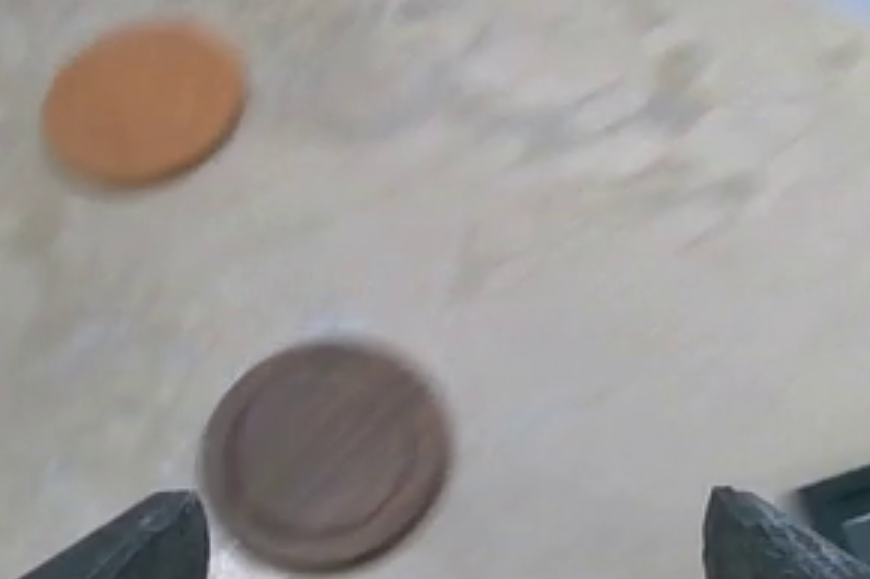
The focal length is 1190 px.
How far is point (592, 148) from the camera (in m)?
0.48
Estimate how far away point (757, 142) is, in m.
0.47
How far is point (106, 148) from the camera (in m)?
0.50
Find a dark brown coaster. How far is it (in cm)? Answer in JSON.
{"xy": [328, 445], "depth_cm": 42.4}
